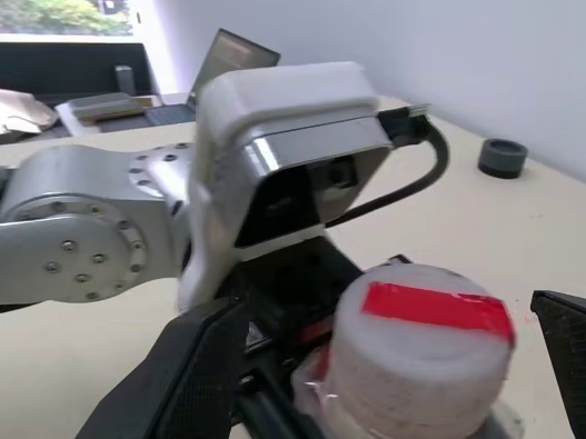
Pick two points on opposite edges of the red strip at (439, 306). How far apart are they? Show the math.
True size ≈ 3.4 cm
Edge pixels: (367, 292), (509, 321)
Apparent size = √((509 − 367)² + (321 − 292)²) = 145 px
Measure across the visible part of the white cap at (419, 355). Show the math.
True size ≈ 4.0 cm
Edge pixels: (333, 339), (506, 373)
Apparent size = √((506 − 333)² + (373 − 339)²) = 176 px
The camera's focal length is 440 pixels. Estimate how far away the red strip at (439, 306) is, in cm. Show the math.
Distance from the camera = focal length × true size / apparent size = 440 × 3.4 / 145 = 10.3 cm
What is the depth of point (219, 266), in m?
0.149
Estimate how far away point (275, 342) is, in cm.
13.9
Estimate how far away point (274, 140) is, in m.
0.106
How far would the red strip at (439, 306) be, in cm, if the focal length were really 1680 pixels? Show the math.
Distance from the camera = focal length × true size / apparent size = 1680 × 3.4 / 145 = 39.4 cm
